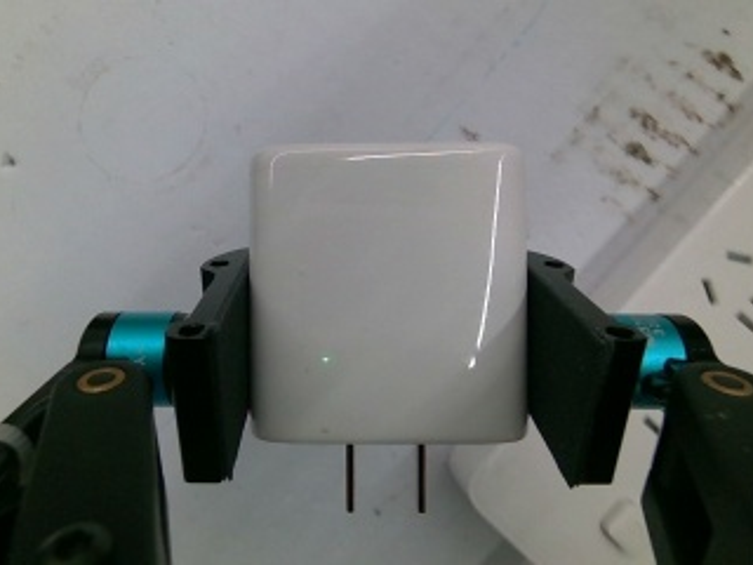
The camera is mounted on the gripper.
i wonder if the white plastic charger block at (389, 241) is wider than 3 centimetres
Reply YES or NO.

YES.

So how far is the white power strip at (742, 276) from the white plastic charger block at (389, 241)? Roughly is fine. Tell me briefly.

It comes to 13 centimetres.

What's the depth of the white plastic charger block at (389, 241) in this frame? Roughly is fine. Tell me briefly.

About 9 centimetres.

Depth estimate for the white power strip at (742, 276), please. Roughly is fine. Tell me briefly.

About 15 centimetres.

